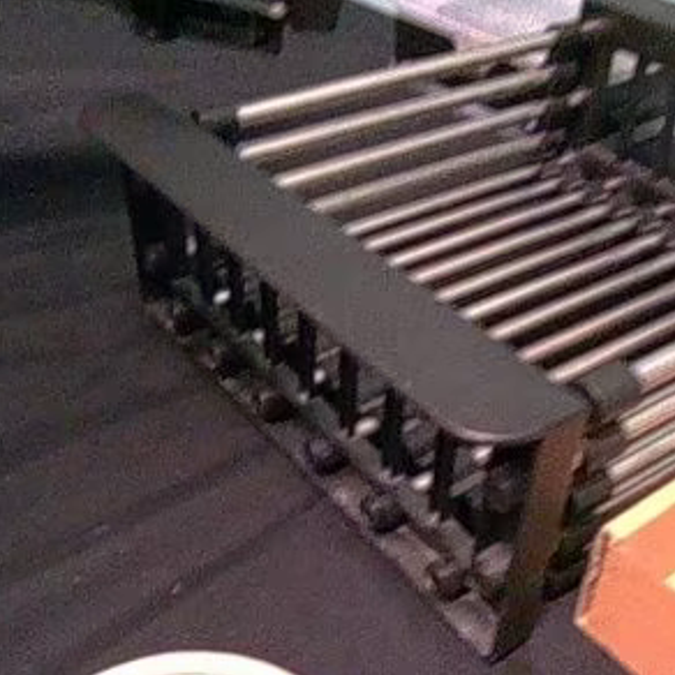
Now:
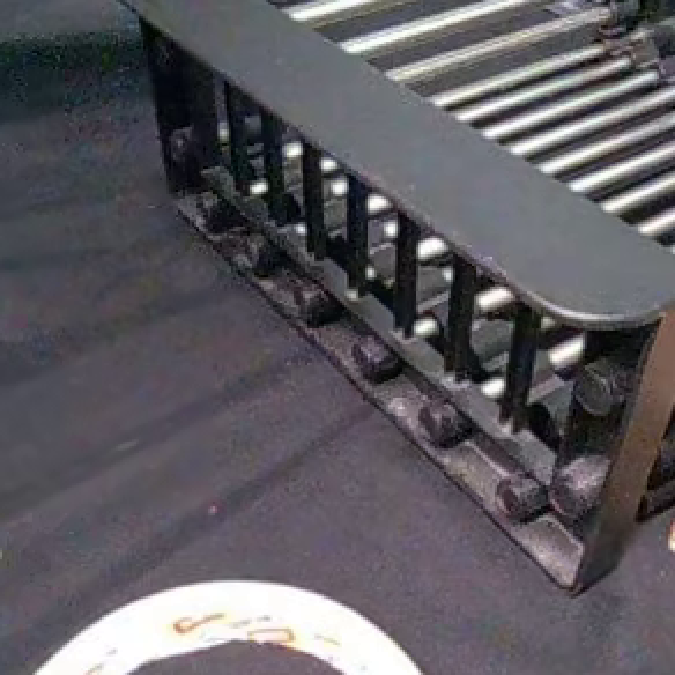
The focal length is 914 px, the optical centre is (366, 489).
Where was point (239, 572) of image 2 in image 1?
[200, 643]
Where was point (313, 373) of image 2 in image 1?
[268, 465]
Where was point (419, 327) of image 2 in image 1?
[360, 426]
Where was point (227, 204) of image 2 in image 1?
[194, 311]
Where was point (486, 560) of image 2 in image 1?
[417, 633]
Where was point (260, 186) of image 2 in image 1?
[223, 294]
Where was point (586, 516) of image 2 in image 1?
[498, 597]
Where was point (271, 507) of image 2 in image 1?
[229, 586]
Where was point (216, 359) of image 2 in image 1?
[181, 451]
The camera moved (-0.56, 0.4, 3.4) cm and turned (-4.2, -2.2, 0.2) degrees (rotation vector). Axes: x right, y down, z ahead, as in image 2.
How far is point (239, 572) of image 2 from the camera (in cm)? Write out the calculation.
In image 1: (200, 643)
Lens distortion: small
Without the rotation = (200, 643) rotated by (4.2, 2.2, -0.2) degrees = (238, 575)
Parallax in y = 575 - 572 = 3 px, too small to triangulate
Depth by eye ≈ 22.6 cm
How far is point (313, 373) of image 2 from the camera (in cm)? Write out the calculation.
In image 1: (268, 465)
Lens distortion: small
Without the rotation = (268, 465) rotated by (4.2, 2.2, -0.2) degrees = (303, 398)
Parallax in y = 398 - 373 = 25 px
Pixels from centre = 398 - 489 = -91 px
Depth = (focal length * move down - pixels from centre * move ahead) / parallax = (914 * 0.4 - (-91) * 3.4) / 25 = (365.6 - (-309.4)) / 25 = 675 / 25 = 27.0 cm
